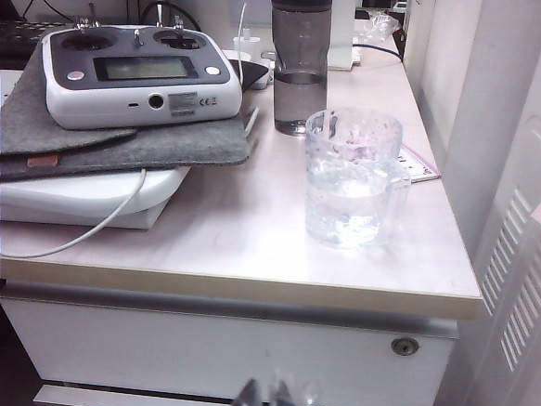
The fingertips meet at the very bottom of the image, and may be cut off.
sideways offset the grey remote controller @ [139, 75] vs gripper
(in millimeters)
144mm left
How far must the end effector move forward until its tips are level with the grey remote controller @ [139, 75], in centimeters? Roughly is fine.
33cm
